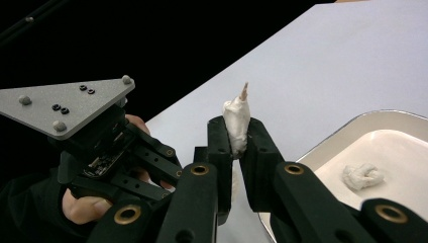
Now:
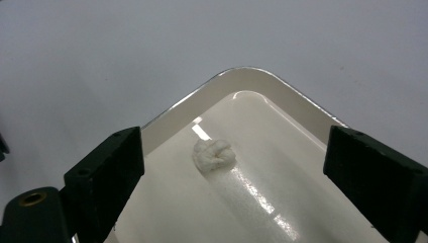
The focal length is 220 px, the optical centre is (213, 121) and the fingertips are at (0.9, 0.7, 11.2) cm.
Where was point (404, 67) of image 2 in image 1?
out of view
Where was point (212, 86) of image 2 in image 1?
[352, 127]
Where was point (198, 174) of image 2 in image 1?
[350, 192]
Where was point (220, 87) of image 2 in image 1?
[359, 127]
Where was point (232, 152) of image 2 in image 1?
[380, 173]
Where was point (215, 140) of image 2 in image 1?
[363, 164]
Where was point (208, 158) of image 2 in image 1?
[359, 176]
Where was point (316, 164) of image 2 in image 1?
out of view
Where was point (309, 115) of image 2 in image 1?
out of view
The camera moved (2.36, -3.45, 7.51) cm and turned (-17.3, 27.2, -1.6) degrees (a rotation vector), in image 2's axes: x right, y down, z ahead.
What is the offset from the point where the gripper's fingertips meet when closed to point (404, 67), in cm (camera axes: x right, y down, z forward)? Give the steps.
Match in image 1: out of view, so can't triangulate
Depth by eye ≈ 15.8 cm
Right of the camera = (x − centre x) × depth / focal length = (404 − 213) × 15.8 / 220 = 13.7 cm
Down from the camera = (y − centre y) × depth / focal length = (67 − 121) × 15.8 / 220 = -3.9 cm
From the fingertips = (right, down, depth) − fingertips = (13.7, -3.9, 15.8) − (0.9, 0.7, 11.2) = (12.8, -4.6, 4.6) cm
Would the fingertips close on that exact spot? no
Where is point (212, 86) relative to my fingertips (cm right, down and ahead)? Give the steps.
Match in image 1: (352, 127)
Lens distortion: small
Without the rotation = (352, 127) rotated by (17.3, -27.2, 1.6) degrees = (235, 64)
Disparity in x = 235 − 212 = 23 px
Pixels from centre = 235 − 213 = 22 px
Depth = (focal length × move right − pixels from centre × move ahead) / disparity = (220 × 2.36 − 22 × 7.51) / 23 = (519.2 − 165.22) / 23 = 353.98 / 23 = 15.4 cm
Right of the camera = (x − centre x) × depth / focal length = (212 − 213) × 15.4 / 220 = -0.1 cm
Down from the camera = (y − centre y) × depth / focal length = (86 − 121) × 15.4 / 220 = -2.5 cm
From the fingertips = (right, down, depth) − fingertips = (-0.1, -2.5, 15.4) − (0.9, 0.7, 11.2) = (-1.0, -3.2, 4.2) cm
Would the fingertips close on that exact spot? no
